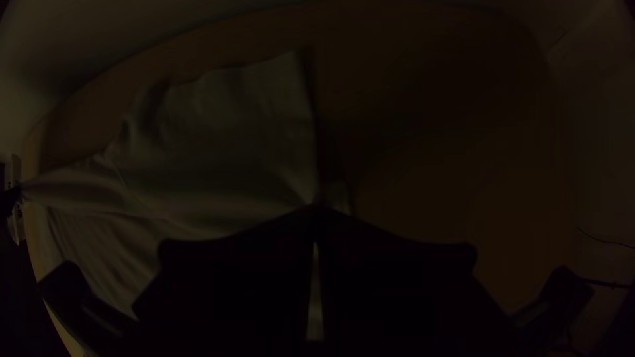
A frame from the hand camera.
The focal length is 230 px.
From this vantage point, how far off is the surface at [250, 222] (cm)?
I'd estimate 14.1 centimetres.
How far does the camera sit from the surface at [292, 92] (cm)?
About 16.6 centimetres from the camera.
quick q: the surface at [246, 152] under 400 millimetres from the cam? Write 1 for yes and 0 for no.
1
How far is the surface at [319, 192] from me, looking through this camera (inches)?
5.7 inches.
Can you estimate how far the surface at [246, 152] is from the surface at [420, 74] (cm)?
Roughly 15.2 centimetres in a straight line.
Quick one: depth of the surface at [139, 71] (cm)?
It's roughly 18.5 centimetres from the lens.
